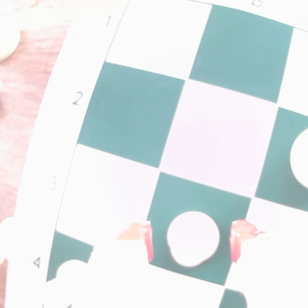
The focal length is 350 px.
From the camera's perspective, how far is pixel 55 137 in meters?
0.149

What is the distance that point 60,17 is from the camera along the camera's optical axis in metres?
0.156

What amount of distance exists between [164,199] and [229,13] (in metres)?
0.085

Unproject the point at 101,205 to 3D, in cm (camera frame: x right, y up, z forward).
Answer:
(-2.2, -2.1, 14.2)

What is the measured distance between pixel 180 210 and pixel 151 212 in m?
0.011

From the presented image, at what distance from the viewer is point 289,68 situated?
5.27 inches

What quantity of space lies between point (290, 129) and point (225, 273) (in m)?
0.063

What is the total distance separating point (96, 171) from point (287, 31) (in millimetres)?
101

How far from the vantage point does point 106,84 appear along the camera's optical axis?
14.7 cm

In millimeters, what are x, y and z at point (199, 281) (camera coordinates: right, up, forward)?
(17, -51, 132)

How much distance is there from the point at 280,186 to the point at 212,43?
6.5cm

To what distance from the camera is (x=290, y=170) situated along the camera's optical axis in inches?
5.11

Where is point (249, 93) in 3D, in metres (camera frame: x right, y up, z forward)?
(0.038, 0.024, 0.136)

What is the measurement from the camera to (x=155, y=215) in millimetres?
138

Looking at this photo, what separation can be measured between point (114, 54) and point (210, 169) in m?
0.065

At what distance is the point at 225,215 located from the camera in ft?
0.436

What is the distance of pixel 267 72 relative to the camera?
0.444ft

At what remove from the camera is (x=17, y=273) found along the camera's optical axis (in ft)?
0.483
